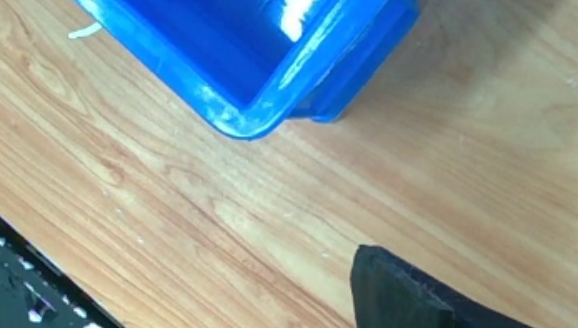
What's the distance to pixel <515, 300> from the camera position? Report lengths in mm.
~268 mm
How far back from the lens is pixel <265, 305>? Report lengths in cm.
~29.9 cm
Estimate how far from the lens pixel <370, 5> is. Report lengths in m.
~0.193 m
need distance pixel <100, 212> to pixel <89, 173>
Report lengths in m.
~0.019 m
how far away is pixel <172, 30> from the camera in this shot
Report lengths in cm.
~22.4 cm
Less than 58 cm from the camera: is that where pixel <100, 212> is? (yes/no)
Yes
